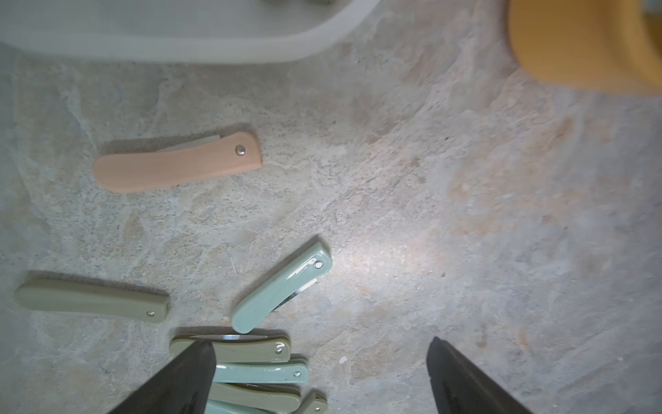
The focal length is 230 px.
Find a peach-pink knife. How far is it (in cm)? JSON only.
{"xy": [176, 162], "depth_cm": 13.8}
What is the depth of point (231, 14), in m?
0.119
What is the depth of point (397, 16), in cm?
13.0
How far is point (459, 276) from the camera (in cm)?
19.5
